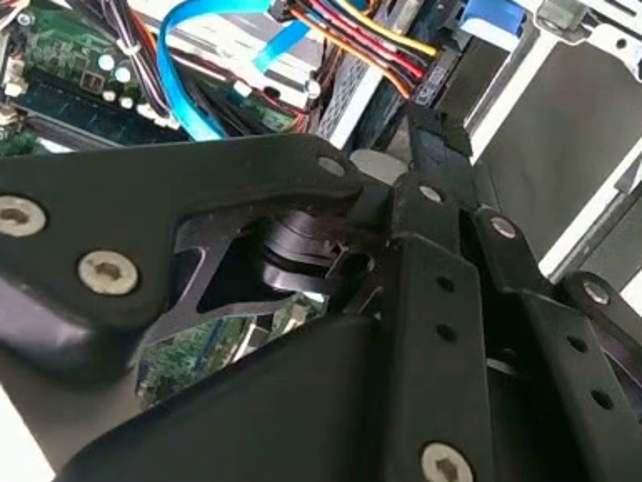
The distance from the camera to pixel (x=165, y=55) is 18.7 cm.
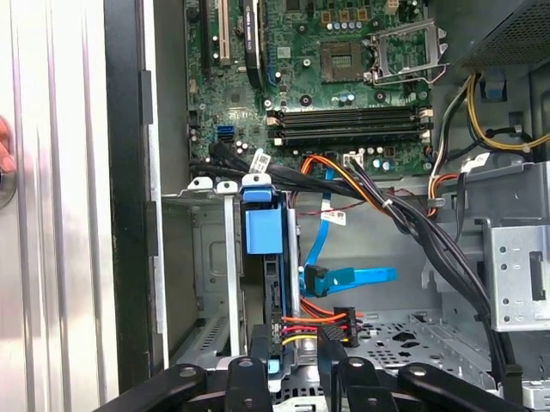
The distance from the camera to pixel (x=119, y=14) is 19.3 cm.
